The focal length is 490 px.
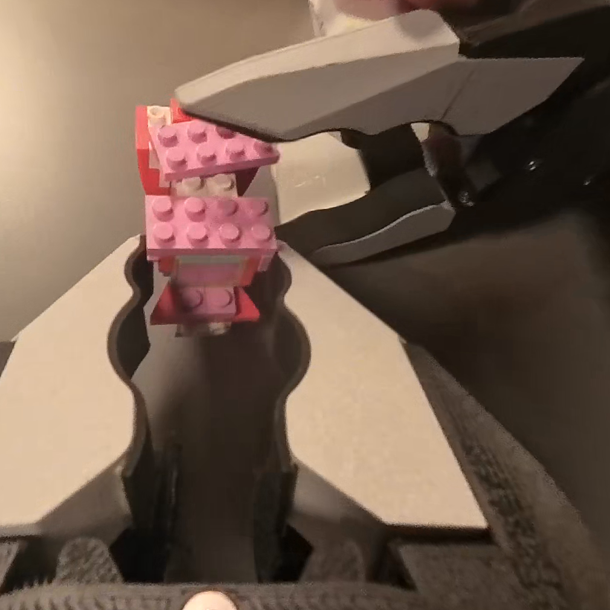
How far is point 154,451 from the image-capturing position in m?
0.147

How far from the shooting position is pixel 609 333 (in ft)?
0.832

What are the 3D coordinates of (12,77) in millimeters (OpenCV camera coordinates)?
(-126, -98, 186)

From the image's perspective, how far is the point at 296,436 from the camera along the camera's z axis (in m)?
0.077

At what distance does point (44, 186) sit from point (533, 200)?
185 millimetres

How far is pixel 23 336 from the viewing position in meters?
0.086

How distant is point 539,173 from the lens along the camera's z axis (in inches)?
7.09

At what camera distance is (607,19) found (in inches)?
5.01

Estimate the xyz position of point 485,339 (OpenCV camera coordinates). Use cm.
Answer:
(7.1, 1.4, 22.2)

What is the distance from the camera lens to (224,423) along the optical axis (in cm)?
16.1

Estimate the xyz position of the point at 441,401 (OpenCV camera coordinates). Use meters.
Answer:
(0.021, 0.016, 0.088)

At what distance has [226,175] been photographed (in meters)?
0.124

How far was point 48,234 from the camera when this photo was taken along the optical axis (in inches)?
6.42
